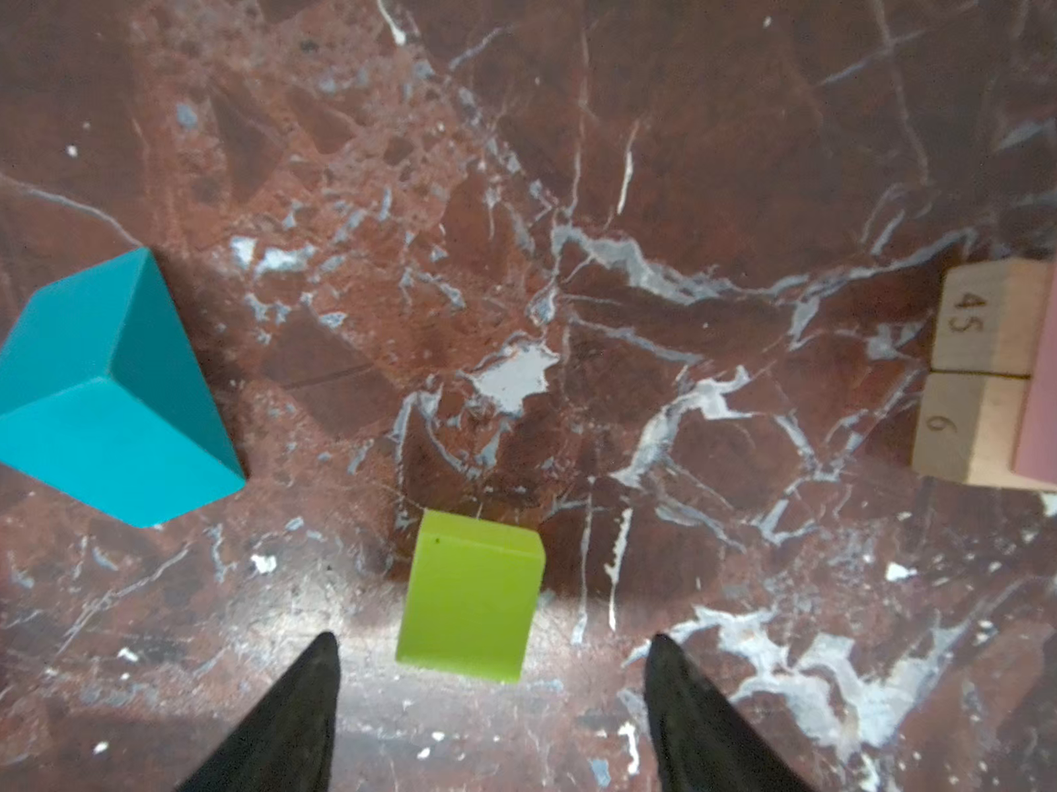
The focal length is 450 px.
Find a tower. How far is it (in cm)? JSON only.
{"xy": [981, 371], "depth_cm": 10.7}
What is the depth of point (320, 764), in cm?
8.4
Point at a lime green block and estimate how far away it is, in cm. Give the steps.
Location: (469, 597)
Edge pixels: (408, 585), (536, 609)
Apparent span = √((536 − 408)² + (609 − 585)²) = 130 px
Real span ≈ 3.0 cm
Distance = focal length × real span ÷ apparent span = 450 × 3.0 ÷ 130 = 10.4 cm
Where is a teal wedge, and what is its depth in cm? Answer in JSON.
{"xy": [96, 398], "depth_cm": 8.3}
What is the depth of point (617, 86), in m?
0.107
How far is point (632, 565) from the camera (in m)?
0.120
